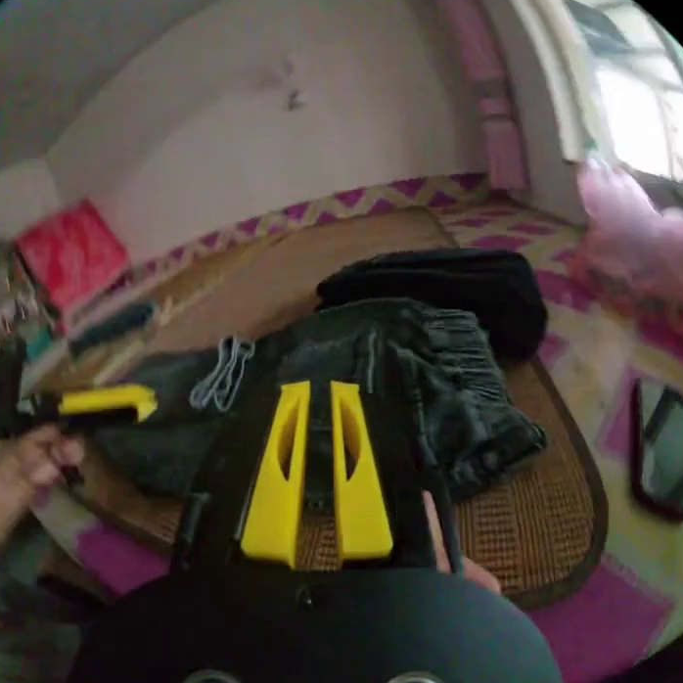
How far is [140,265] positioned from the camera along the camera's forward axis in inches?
97.39

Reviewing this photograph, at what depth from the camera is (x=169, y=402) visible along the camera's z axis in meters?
0.404

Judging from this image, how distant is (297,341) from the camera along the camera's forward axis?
469 mm

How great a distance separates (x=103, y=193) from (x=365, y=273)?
330.2 centimetres

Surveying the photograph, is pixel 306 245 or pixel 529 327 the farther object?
pixel 306 245

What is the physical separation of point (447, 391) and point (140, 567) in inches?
16.44

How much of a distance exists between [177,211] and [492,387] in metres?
2.767

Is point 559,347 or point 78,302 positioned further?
point 78,302

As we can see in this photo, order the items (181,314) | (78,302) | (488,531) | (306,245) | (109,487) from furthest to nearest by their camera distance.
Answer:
(78,302), (306,245), (181,314), (109,487), (488,531)

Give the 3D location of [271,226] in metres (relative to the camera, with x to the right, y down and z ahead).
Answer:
(-0.544, -0.935, 2.106)

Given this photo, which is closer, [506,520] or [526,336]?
[506,520]

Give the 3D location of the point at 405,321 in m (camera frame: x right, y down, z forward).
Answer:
(0.097, -0.031, 0.418)

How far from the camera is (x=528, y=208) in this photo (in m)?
1.297

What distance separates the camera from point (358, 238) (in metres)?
1.221

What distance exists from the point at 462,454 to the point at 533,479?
84 mm

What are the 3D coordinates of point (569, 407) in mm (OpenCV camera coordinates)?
(282, 68, 267)

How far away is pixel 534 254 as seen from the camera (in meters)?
0.695

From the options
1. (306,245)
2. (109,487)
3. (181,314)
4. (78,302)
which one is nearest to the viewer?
(109,487)

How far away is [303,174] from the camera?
1.873 meters

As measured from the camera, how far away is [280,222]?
2.080 m

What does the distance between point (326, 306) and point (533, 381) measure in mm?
395

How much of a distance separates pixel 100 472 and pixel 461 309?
0.655 metres

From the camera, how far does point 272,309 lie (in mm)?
696
